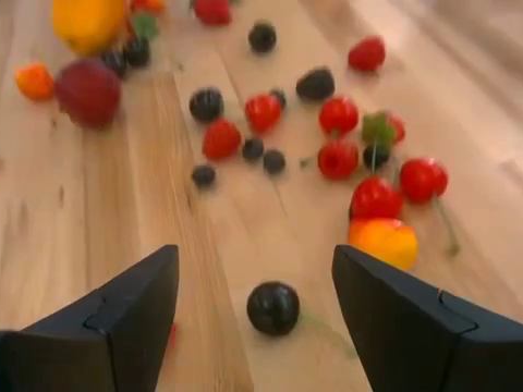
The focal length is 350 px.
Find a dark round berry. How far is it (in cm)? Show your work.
Position in the image: (207, 98)
Edge pixels: (206, 88), (206, 122)
Size in the image = 122 - 88 = 34 px
True size ≈ 2.3 cm
Distance = focal length * true size / size in the image = 350 * 2.3 / 34 = 23.7 cm
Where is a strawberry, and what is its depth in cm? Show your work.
Position in the image: (366, 53)
Edge pixels: (357, 43), (379, 66)
Size in the image = sqrt((379 - 357)^2 + (66 - 43)^2) = 32 px
True size ≈ 2.4 cm
Distance = focal length * true size / size in the image = 350 * 2.4 / 32 = 26.2 cm
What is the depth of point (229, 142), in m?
0.228
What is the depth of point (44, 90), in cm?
29.0
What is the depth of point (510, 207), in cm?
19.5
